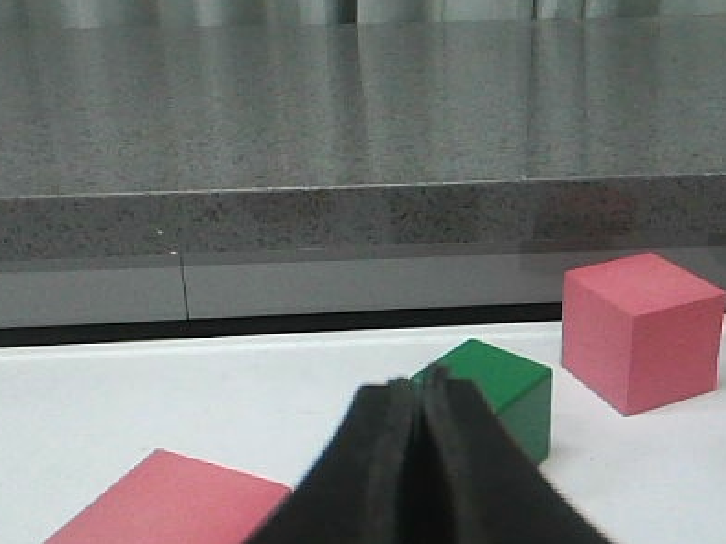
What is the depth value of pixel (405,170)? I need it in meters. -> 0.549 m
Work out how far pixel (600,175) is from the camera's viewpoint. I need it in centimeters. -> 52.5 cm
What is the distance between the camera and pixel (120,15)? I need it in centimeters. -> 112.9 cm
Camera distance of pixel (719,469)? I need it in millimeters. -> 427 mm
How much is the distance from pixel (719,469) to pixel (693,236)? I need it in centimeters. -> 16.5 cm
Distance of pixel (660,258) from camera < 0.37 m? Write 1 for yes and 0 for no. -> 0
